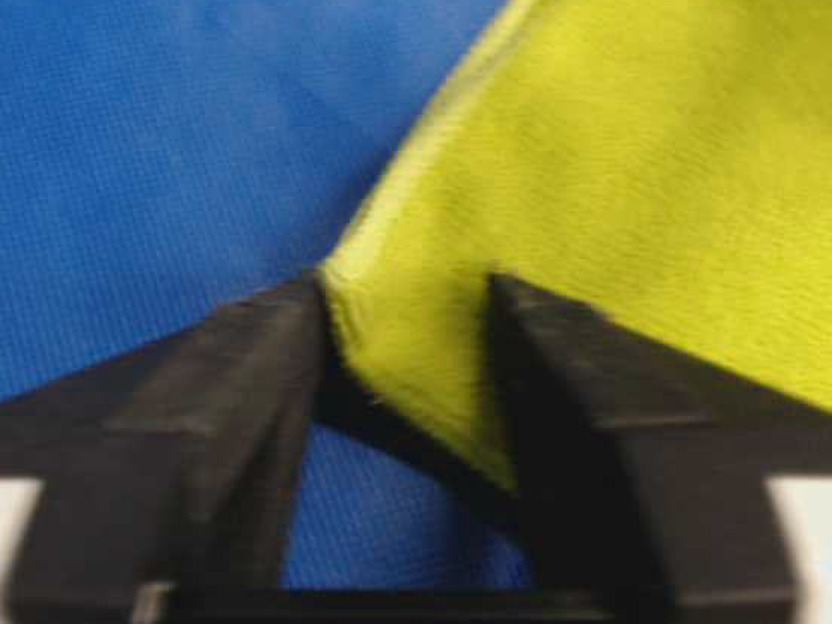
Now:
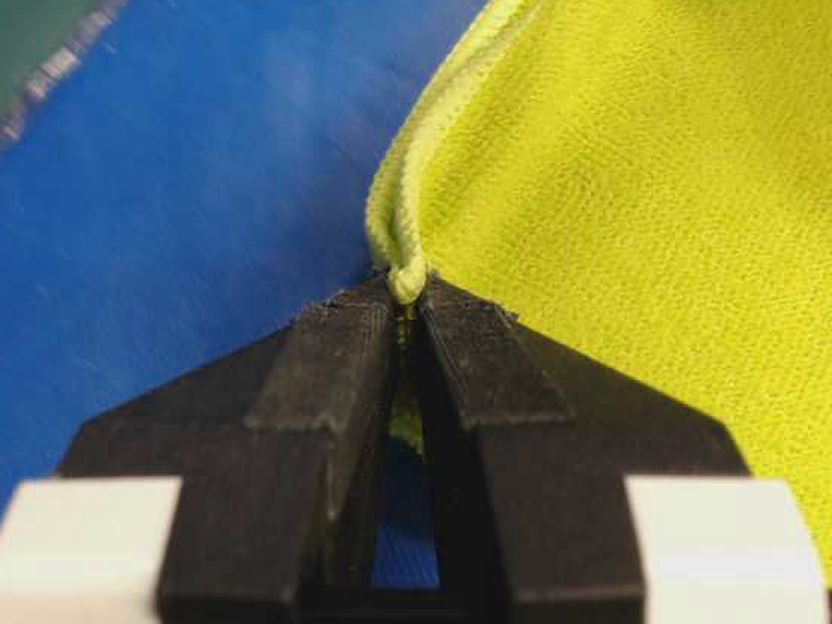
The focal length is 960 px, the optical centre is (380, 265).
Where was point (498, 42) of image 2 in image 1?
moved
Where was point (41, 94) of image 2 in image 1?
out of view
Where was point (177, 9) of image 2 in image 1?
out of view
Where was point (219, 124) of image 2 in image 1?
[98, 3]
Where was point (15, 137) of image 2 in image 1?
out of view
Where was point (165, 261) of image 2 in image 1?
[32, 143]
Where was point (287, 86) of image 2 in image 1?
out of view
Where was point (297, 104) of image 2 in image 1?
out of view
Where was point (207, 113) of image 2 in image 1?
out of view
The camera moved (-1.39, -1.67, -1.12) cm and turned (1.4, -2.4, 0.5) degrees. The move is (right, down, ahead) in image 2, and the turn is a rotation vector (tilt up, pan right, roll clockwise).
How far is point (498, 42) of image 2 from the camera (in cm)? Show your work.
In image 1: it moved, so can't triangulate
Depth by eye ≈ 18.3 cm
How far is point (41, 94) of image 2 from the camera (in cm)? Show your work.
In image 1: out of view, so can't triangulate
Depth by eye ≈ 20.7 cm
